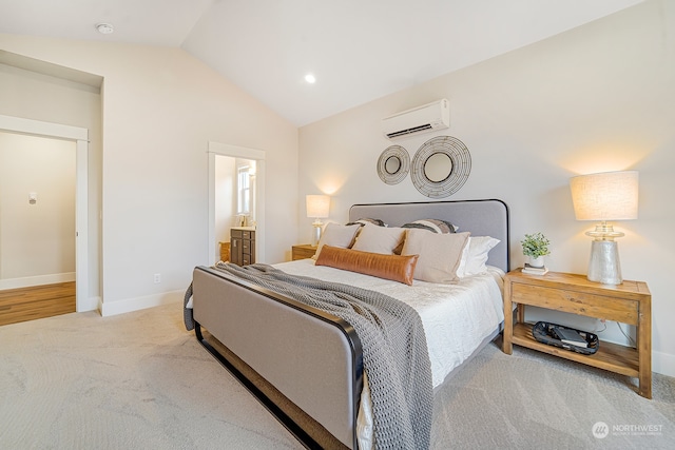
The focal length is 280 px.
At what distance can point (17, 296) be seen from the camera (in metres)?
3.77

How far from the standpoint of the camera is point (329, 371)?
1.22m

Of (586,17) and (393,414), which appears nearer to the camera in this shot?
(393,414)

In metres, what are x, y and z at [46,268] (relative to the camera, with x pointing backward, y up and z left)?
(-4.47, -0.68, 4.57)

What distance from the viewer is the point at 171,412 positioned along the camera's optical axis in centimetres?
159

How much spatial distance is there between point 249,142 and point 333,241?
2183mm

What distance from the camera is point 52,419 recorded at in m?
1.54

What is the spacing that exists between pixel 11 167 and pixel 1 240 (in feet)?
3.55

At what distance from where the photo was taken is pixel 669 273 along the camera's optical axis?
1.96 meters

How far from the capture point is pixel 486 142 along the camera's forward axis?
274 cm

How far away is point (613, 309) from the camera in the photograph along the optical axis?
1796mm

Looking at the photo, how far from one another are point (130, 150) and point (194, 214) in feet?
3.25

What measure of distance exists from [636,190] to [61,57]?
503 centimetres

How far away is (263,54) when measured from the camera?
3301mm

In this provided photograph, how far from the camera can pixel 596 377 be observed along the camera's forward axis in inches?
75.3

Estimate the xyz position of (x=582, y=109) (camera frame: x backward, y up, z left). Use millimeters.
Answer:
(-2244, 917, -1937)

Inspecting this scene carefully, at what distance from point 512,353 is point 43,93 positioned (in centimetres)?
520

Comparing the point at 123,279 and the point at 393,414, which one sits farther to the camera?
the point at 123,279

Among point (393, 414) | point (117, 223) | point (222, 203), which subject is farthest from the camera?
point (222, 203)

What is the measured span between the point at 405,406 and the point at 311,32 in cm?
317

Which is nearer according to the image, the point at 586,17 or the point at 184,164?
the point at 586,17

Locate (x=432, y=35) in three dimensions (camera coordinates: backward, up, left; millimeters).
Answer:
(-2551, 1705, -857)

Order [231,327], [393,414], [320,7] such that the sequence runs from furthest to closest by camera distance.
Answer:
1. [320,7]
2. [231,327]
3. [393,414]
